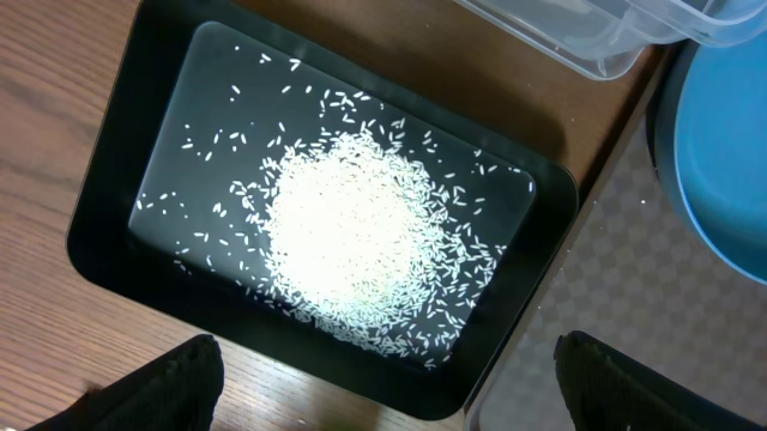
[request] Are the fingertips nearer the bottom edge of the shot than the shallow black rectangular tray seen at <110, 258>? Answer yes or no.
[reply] Yes.
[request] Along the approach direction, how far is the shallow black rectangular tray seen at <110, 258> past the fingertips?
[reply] Estimated 14.9 centimetres.
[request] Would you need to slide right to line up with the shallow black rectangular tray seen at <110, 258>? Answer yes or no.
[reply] no
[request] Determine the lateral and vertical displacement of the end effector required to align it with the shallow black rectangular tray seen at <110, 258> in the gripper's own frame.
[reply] Shift 18.5 centimetres to the left and 6.7 centimetres down.
